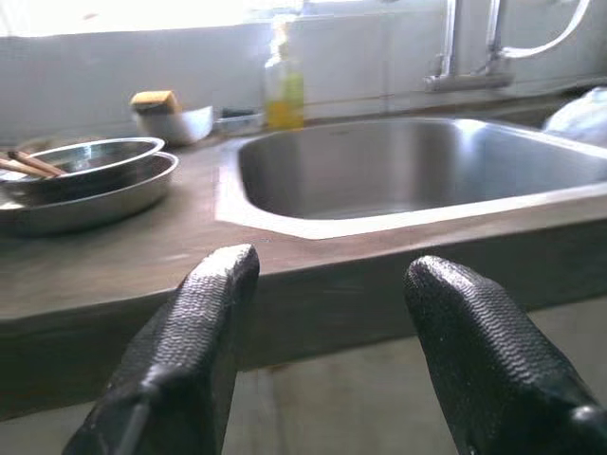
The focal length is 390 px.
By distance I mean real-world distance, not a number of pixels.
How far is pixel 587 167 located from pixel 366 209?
384 mm

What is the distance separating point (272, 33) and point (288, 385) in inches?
24.41

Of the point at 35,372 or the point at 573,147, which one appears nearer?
the point at 35,372

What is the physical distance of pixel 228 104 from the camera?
733 millimetres

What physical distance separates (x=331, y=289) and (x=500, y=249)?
0.404ft

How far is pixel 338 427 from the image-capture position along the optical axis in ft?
1.151

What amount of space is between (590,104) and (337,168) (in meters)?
0.405

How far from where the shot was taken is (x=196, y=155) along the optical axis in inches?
22.57

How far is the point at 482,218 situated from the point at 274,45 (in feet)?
1.710

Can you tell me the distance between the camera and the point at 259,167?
2.159 ft

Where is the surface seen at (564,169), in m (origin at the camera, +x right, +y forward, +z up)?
(0.352, 0.515, 0.080)

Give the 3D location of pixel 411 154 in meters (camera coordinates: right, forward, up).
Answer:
(0.207, 0.745, 0.144)

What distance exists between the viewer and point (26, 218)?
317 millimetres

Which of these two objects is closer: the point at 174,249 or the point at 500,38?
the point at 174,249

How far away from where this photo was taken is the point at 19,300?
0.242 metres

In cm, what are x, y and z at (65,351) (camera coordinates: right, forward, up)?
(-14.9, 24.1, -7.7)

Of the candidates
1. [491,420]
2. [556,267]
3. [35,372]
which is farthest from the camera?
[556,267]

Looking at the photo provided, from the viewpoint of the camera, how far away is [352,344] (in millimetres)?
285

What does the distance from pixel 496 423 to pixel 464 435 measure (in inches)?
0.47

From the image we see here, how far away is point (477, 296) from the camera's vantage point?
74 millimetres

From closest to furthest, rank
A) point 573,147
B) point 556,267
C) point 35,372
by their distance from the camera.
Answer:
point 35,372 < point 556,267 < point 573,147

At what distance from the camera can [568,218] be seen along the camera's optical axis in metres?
0.280

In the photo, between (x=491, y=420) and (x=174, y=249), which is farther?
(x=174, y=249)
